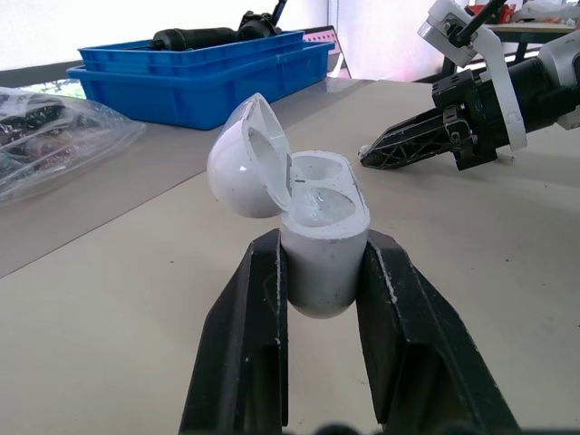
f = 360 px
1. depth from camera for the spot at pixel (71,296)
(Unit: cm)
about 17.3 cm
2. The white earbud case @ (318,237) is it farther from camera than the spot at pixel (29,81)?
no
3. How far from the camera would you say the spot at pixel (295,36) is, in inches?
about 21.6 in
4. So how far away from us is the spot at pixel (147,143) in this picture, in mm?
about 371 mm
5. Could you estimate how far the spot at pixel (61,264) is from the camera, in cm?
about 19.6 cm
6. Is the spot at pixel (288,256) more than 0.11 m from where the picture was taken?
no
